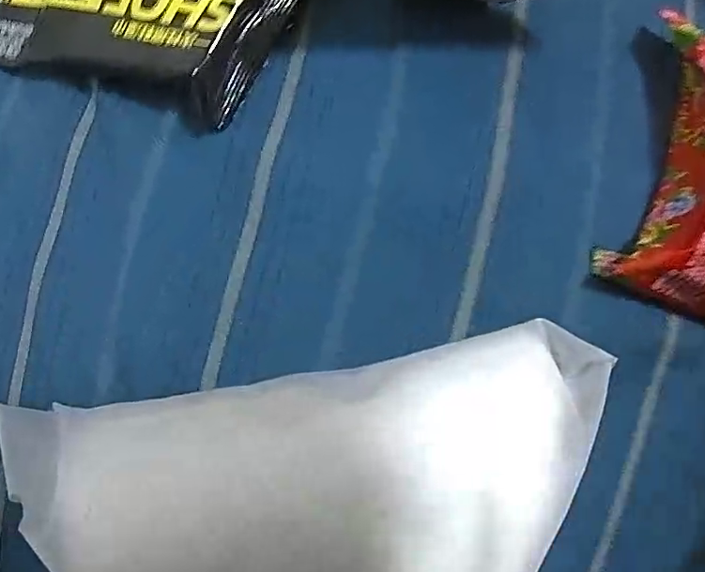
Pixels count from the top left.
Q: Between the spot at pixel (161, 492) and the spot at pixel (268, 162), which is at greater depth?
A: Looks like the spot at pixel (268, 162).
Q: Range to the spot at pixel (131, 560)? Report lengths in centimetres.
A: Close to 8.2 centimetres.
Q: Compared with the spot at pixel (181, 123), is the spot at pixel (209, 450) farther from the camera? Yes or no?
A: no
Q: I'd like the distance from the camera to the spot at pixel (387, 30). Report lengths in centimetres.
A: Close to 18.0 centimetres.
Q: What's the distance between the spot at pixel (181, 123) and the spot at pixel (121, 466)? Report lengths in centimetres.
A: Roughly 12.2 centimetres.
